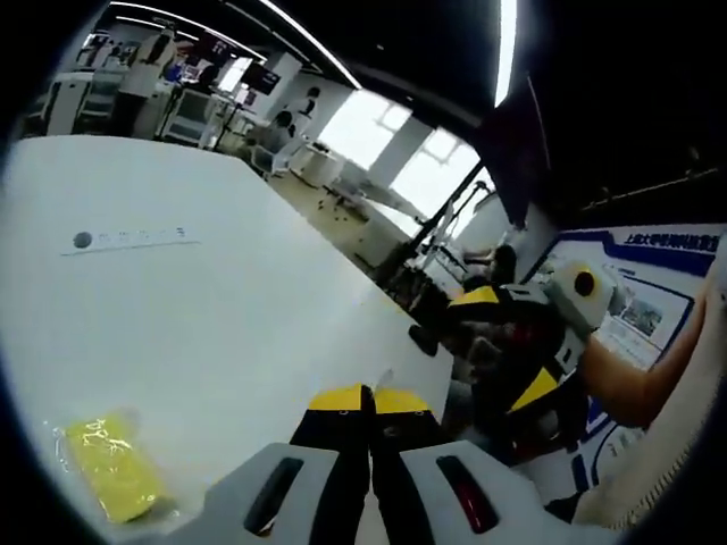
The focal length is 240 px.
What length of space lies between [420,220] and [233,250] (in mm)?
4209

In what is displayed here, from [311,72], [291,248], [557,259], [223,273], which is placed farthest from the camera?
[311,72]

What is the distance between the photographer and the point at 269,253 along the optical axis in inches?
19.95

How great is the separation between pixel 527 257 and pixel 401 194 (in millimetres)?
2785

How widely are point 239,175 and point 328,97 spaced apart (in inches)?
220.74

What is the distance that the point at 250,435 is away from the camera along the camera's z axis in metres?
0.195

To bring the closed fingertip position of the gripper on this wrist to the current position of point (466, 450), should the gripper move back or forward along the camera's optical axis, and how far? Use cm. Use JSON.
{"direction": "back", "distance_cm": 7.6}

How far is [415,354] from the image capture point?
1.809ft

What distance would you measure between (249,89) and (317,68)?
3.356m

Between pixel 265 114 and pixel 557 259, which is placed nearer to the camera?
pixel 557 259

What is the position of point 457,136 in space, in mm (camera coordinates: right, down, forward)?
(1839, -2795, 4146)

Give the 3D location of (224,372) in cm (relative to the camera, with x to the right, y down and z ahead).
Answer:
(-17.4, 12.2, 23.6)

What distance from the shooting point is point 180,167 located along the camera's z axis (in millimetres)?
511

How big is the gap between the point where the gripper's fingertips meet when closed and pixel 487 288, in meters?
0.135

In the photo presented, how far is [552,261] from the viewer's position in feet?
10.140

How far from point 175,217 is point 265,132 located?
2.798 m

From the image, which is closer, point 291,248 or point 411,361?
point 411,361

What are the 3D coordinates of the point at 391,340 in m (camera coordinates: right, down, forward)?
(0.054, 0.156, 0.542)

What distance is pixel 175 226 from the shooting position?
0.351 meters

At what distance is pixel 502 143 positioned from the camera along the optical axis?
0.584m

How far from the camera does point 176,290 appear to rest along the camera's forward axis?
0.879ft

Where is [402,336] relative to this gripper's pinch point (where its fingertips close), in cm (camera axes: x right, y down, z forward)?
(9.0, 11.0, 46.3)

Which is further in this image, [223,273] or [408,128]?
[408,128]

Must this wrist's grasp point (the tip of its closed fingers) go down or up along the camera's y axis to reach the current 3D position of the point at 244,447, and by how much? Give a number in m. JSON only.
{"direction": "down", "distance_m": 0.134}

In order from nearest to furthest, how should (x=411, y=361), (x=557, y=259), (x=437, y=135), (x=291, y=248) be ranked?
(x=411, y=361) → (x=291, y=248) → (x=557, y=259) → (x=437, y=135)

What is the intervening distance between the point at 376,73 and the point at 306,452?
5403 millimetres

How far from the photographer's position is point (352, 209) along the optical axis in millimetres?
4639
